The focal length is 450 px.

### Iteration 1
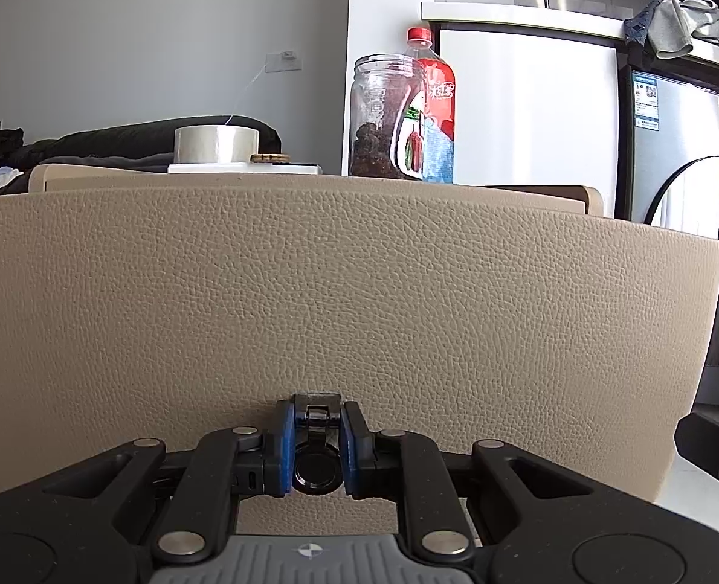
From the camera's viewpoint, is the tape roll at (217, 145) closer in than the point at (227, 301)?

nope

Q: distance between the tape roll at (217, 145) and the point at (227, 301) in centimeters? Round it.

32 centimeters

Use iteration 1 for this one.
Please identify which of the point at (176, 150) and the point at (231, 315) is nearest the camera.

the point at (231, 315)

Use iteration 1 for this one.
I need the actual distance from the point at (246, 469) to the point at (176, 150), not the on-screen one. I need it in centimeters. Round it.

42 centimeters


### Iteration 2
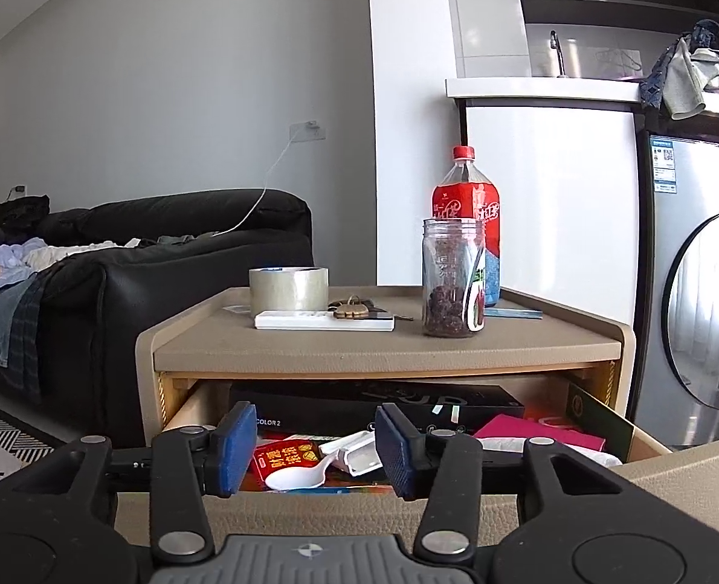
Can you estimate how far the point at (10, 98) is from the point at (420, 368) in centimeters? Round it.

405 centimeters

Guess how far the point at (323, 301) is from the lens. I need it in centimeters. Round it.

51 centimeters


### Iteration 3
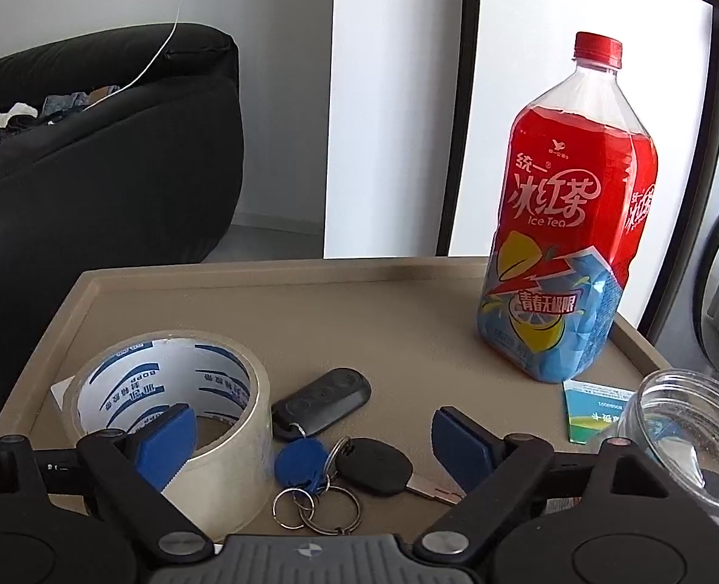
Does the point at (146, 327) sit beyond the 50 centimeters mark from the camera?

nope

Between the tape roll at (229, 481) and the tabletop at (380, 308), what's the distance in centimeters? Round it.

20 centimeters

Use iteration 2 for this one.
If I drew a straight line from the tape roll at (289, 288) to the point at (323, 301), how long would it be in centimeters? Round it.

4 centimeters

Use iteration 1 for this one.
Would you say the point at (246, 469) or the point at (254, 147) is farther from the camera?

the point at (254, 147)


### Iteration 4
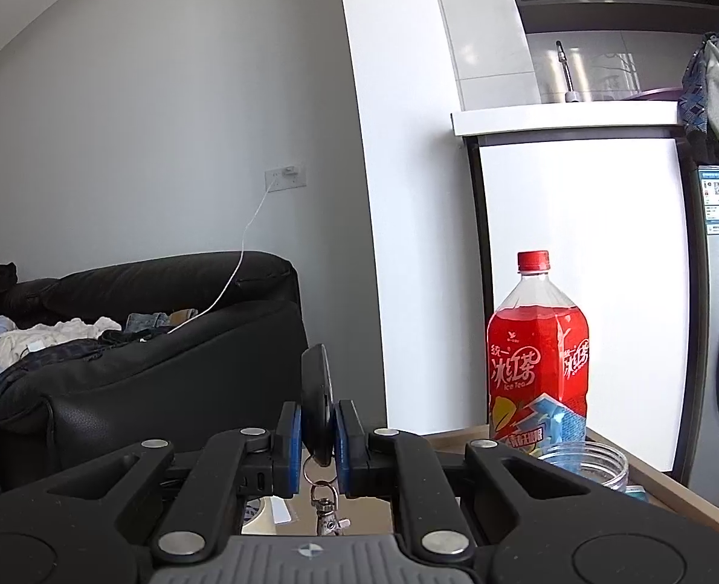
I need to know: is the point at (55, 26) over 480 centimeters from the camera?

nope

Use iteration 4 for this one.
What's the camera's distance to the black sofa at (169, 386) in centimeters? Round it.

85 centimeters

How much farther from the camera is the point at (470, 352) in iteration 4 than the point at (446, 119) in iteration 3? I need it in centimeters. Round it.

21 centimeters

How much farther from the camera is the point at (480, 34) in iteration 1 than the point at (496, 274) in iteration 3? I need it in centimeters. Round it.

69 centimeters

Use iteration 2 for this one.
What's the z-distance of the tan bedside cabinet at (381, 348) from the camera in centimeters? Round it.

37 centimeters

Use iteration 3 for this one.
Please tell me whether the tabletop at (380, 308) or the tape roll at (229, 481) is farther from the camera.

the tabletop

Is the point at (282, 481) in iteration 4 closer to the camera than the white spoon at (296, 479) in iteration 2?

yep

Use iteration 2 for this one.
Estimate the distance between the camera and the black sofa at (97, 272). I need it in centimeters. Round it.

86 centimeters

